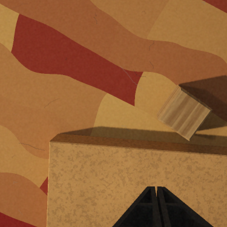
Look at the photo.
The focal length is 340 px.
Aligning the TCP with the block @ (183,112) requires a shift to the right.
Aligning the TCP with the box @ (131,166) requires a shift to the left.
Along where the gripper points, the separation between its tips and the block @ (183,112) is 10.3 centimetres.
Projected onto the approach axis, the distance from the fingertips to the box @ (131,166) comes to 10.6 centimetres.
